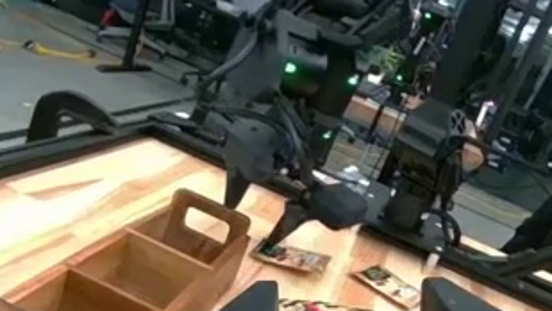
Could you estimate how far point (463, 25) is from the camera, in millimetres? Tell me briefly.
The camera is separated from point (463, 25) by 665 mm.
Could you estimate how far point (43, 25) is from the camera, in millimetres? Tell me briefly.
The camera is separated from point (43, 25) by 4891 mm.
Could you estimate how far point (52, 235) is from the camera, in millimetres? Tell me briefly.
The camera is separated from point (52, 235) by 483 mm.
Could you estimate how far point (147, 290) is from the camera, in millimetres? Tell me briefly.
The camera is separated from point (147, 290) by 417 mm.
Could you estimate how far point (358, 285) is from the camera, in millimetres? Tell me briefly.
The camera is separated from point (358, 285) by 591 mm.
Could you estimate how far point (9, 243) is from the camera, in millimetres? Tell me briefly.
The camera is separated from point (9, 243) by 447 mm.
